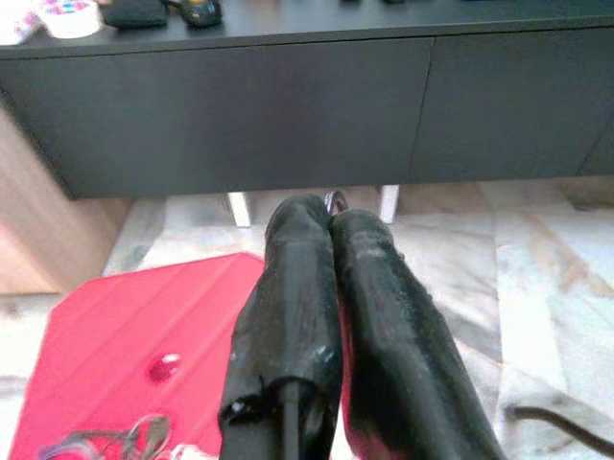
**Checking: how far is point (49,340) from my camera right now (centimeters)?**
~40.8 centimetres

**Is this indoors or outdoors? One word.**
Indoors

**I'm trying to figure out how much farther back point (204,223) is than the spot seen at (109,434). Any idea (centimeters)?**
~80.9 centimetres

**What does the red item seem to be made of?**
Plastic

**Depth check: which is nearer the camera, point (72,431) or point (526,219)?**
point (72,431)

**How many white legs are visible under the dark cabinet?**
Two

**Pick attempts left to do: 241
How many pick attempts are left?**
There are 241 pick attempts left to do.

